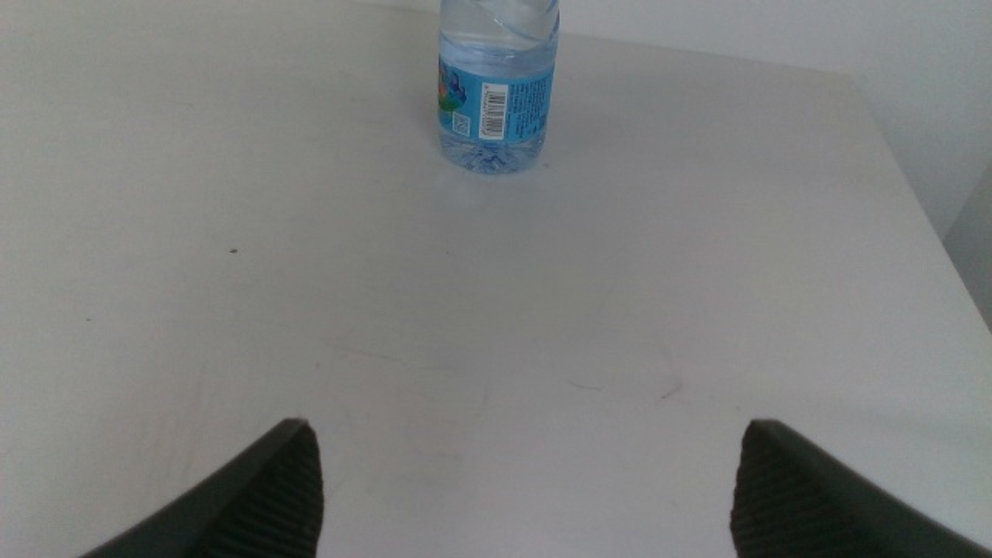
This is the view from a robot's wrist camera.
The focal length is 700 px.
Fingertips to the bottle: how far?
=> about 28.7 cm
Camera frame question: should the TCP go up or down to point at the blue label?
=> up
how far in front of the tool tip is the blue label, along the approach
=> about 27.9 cm
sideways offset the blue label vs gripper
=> left by 1.1 cm
